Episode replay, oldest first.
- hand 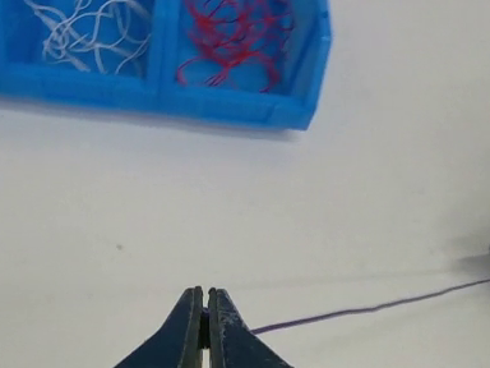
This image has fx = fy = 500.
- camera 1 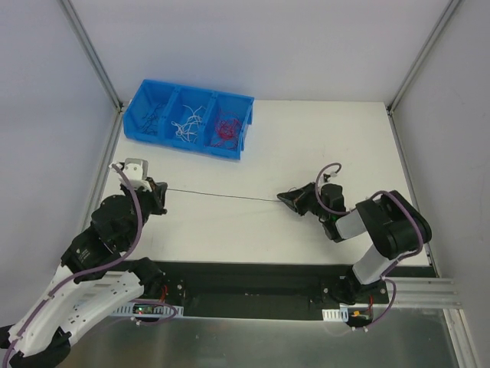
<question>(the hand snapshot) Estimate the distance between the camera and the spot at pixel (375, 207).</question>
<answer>516 mm</answer>
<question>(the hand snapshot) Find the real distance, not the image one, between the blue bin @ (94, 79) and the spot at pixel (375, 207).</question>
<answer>302 mm</answer>
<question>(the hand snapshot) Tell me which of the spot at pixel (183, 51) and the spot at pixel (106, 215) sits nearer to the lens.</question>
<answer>The spot at pixel (106, 215)</answer>
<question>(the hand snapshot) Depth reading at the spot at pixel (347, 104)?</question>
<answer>583 mm</answer>
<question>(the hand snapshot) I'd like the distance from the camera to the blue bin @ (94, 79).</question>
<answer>469 mm</answer>
